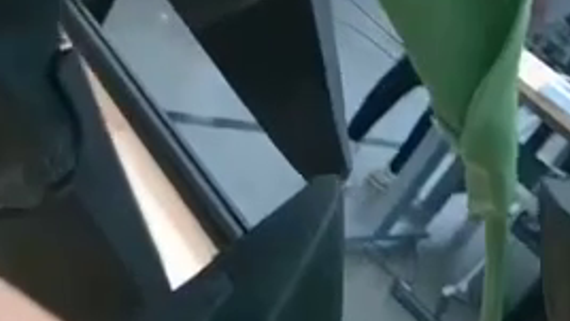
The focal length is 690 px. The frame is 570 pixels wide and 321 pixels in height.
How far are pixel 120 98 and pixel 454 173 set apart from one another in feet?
7.89

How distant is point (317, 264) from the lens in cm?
8.6

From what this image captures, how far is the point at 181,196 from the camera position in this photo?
0.51 m

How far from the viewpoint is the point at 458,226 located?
305.2 cm

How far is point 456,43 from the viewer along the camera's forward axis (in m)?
0.10

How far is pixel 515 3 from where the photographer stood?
9.7cm

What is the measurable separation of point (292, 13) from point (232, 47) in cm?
1.9

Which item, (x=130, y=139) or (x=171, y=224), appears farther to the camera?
(x=130, y=139)

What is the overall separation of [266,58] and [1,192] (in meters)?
0.09

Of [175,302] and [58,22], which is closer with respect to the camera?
[175,302]

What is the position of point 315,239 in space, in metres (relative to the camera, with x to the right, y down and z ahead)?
(0.004, 0.009, 0.085)

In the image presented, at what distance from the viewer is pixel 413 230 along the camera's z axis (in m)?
2.76

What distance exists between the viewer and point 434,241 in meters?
2.83

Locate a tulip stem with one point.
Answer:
(492, 256)

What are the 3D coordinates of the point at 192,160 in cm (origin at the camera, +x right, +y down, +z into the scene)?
(-6.5, -0.1, 51.6)

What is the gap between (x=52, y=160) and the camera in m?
0.10

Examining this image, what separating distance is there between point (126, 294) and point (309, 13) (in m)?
0.09
